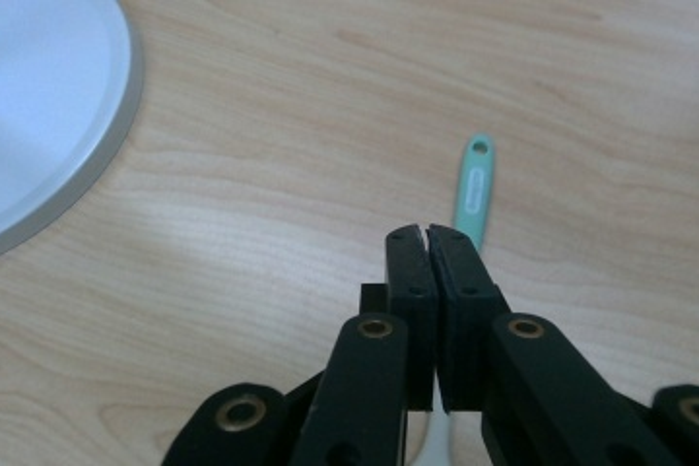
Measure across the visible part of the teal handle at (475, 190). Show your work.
True size ~ 1.5 cm
Opposite edges: (459, 188), (490, 193)
Size in the image = sqrt((490 - 459)**2 + (193 - 188)**2) = 31 px
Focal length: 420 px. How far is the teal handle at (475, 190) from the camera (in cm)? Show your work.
Distance from the camera = focal length * true size / size in the image = 420 * 1.5 / 31 = 20.3 cm
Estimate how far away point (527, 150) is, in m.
0.210
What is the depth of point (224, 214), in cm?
20.4
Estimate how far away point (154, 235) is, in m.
0.201
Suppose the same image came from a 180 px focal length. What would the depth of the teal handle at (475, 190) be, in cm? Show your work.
Distance from the camera = focal length * true size / size in the image = 180 * 1.5 / 31 = 8.7 cm
